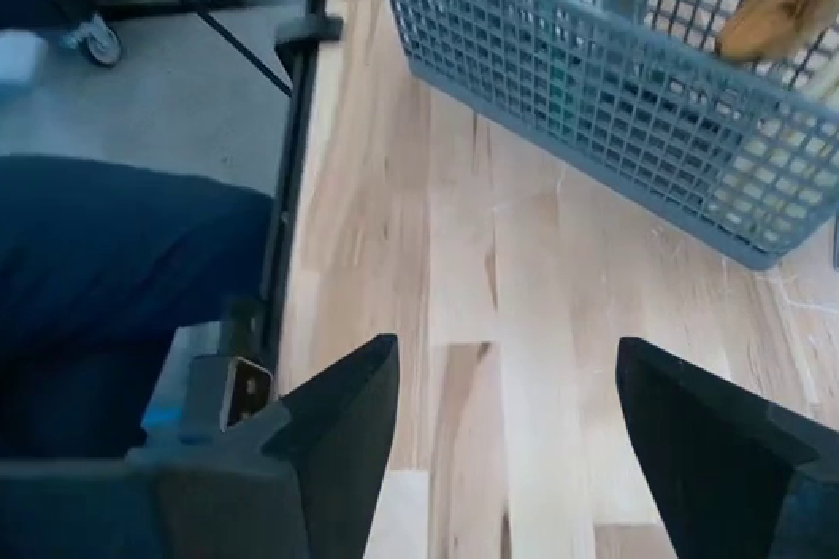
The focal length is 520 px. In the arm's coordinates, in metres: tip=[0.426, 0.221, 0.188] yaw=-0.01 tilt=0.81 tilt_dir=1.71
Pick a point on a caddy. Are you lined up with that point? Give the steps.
Caddy: at (657, 107)
Where the gripper would land if it went straight down: (539, 455)
Offset right in the image ≈ 0.072 m
Offset up in the image ≈ 0.160 m
Image right, in the arm's axes = (cos(yaw), sin(yaw)) = (cos(-0.01), sin(-0.01)) = (1.000, -0.010)
Image up, in the arm's axes = (-sin(yaw), cos(yaw)) = (0.010, 1.000)
Move = offset right × image right + offset up × image up = 0.072 × (1.000, -0.010) + 0.160 × (0.010, 1.000) = (0.074, 0.159) m
New position = tip + move = (0.426, 0.221) + (0.074, 0.159) = (0.500, 0.380) m
Length of the move = √(0.074² + 0.159²) = 0.175 m
Lined up (within 0.02 m)? 0.175 ≥ 0.02, so no
